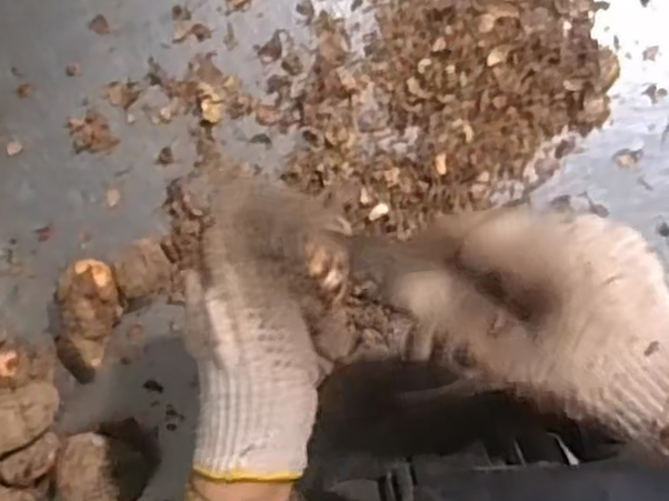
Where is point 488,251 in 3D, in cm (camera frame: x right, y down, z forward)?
(6.4, 0.1, 34.9)

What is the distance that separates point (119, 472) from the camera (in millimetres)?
536

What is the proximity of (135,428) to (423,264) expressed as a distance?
29.7 cm

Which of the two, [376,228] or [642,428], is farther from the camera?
[376,228]

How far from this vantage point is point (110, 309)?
1.729 feet

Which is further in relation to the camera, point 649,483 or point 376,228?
point 376,228

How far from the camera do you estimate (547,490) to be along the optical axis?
30.9 centimetres

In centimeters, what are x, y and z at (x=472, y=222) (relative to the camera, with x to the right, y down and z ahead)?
(5.9, -1.2, 35.5)

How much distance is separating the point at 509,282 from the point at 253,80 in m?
0.261

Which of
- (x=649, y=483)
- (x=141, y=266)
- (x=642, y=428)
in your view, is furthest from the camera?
(x=141, y=266)

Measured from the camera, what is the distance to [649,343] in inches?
13.42

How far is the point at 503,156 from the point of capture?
532 mm

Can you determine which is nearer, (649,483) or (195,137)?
(649,483)

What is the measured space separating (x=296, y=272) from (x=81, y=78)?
0.913 feet

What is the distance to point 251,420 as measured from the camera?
1.119ft

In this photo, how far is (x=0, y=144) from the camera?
21.47 inches

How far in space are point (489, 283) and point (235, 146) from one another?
0.246 m

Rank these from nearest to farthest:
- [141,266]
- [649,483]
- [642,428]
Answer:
[649,483], [642,428], [141,266]

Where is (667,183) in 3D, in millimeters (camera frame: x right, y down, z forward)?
(209, -41, 534)

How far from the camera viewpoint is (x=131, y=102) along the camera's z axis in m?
0.538

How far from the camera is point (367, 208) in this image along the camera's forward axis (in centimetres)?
53.9

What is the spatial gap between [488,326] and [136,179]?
29.3 cm

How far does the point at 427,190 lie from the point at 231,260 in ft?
0.699
